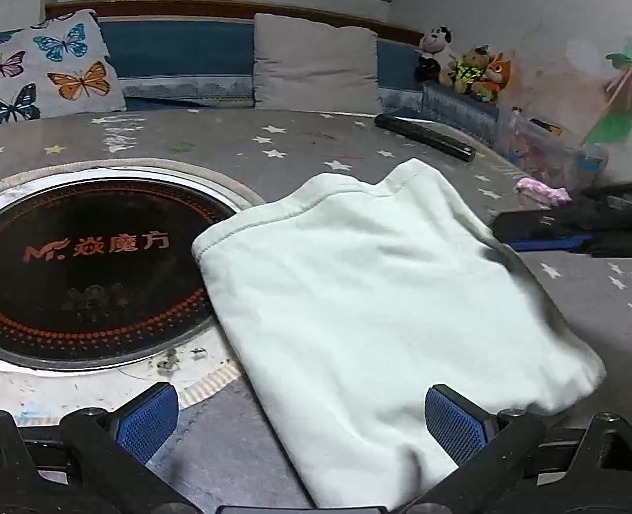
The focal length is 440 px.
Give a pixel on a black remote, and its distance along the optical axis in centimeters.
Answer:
[423,138], 62.6 centimeters

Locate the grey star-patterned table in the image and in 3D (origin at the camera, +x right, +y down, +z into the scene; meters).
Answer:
(63, 146), at (-0.283, -0.129, 0.424)

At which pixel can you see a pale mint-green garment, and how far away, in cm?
(375,305), 23.3 cm

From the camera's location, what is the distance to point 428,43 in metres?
2.100

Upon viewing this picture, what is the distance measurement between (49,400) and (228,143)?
0.368m

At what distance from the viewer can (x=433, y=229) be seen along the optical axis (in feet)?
0.865

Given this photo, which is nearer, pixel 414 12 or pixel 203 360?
pixel 203 360

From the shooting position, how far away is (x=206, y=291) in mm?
272

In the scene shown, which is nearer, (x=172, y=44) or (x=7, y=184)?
(x=7, y=184)

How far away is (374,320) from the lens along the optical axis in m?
0.226

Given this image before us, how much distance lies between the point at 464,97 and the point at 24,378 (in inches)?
80.86

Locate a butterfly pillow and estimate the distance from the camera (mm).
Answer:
(41, 66), 1240 mm

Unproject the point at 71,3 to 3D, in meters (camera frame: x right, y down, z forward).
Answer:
(-1.245, -1.340, 1.729)

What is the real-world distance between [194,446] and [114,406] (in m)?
0.046

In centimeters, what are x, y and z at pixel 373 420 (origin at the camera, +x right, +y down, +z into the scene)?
(2.5, 7.1, 18.2)

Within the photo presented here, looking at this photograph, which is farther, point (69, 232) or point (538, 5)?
point (538, 5)

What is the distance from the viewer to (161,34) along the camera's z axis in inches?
62.58

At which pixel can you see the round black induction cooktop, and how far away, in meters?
(82, 264), 0.272 meters

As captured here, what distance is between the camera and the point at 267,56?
1.719m

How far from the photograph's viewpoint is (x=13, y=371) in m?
0.186

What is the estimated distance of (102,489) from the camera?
0.066 meters

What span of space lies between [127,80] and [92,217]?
1574 millimetres
